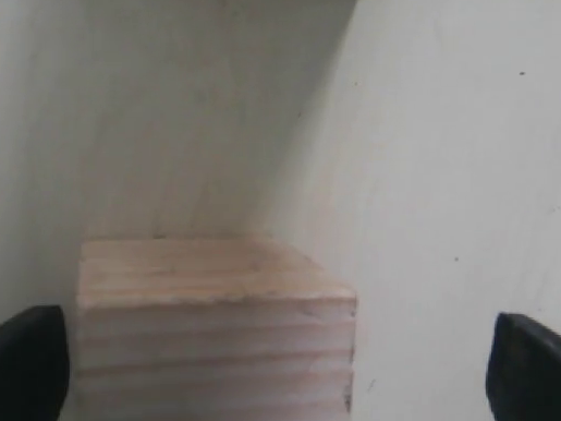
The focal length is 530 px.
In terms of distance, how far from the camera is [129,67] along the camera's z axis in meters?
0.126

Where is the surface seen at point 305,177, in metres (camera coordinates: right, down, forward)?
(0.007, -0.009, 0.146)

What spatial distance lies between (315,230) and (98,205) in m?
0.058

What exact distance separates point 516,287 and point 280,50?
0.110m

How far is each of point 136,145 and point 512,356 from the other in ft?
0.314

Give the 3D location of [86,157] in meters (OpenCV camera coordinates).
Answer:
(-0.046, -0.012, 0.126)

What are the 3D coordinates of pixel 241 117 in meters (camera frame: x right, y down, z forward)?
(-0.010, -0.024, 0.137)

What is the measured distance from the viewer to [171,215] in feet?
0.443

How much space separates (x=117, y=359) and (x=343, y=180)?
84 mm

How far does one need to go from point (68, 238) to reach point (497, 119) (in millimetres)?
127

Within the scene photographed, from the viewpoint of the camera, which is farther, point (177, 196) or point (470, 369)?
point (470, 369)

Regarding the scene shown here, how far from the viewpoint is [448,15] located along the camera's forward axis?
15.3cm

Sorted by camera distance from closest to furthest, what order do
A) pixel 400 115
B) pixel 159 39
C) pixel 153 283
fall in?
pixel 153 283, pixel 159 39, pixel 400 115

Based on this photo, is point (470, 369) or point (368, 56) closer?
point (368, 56)

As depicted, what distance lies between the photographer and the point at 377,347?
0.163m

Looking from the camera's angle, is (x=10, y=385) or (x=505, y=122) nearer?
(x=10, y=385)

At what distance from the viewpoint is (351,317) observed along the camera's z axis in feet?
0.328

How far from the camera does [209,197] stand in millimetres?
138

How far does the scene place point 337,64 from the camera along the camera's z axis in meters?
0.144

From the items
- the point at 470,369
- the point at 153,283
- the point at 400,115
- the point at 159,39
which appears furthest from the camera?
the point at 470,369

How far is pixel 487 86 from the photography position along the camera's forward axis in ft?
0.530

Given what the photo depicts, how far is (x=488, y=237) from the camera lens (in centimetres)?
17.1

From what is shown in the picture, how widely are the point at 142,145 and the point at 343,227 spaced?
6.0 centimetres
